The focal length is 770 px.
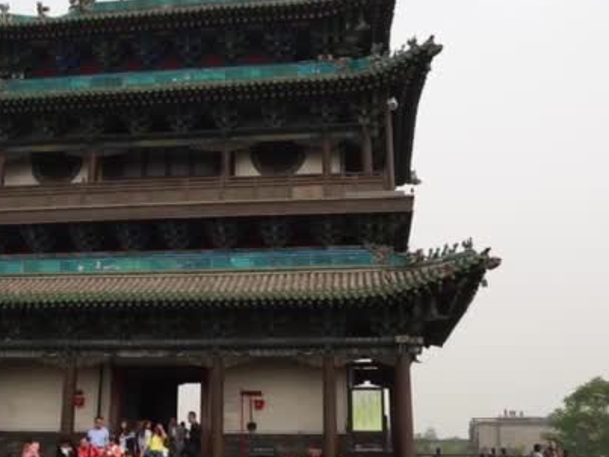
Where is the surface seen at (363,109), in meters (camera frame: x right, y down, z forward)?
(1.73, -3.49, 22.77)

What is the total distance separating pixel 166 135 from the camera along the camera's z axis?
23341 millimetres

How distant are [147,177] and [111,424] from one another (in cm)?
766

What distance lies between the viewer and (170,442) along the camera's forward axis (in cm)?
1942

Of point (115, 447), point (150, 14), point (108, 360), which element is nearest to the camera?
point (115, 447)

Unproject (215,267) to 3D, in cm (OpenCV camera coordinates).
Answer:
(-245, 106, 2105)

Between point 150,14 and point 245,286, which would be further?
point 150,14

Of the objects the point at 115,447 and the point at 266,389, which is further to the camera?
the point at 266,389

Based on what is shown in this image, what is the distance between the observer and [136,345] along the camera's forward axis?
19.9m

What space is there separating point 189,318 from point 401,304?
5438 millimetres

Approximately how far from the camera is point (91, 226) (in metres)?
22.1

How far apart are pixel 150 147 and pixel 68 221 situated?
3.54 meters

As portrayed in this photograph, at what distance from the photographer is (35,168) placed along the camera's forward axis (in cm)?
2435

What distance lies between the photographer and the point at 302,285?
64.2ft

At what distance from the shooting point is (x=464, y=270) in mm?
18301

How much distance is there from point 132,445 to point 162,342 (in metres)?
2.83

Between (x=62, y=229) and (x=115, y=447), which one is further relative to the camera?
(x=62, y=229)

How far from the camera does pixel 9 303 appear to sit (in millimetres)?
19046

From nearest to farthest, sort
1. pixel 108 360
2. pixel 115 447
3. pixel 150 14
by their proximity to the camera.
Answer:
pixel 115 447 < pixel 108 360 < pixel 150 14

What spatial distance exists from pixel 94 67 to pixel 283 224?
943 centimetres

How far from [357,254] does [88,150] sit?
907 centimetres

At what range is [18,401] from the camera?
21.0 meters

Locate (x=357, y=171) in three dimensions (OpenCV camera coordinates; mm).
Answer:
(1662, -1791, 24454)
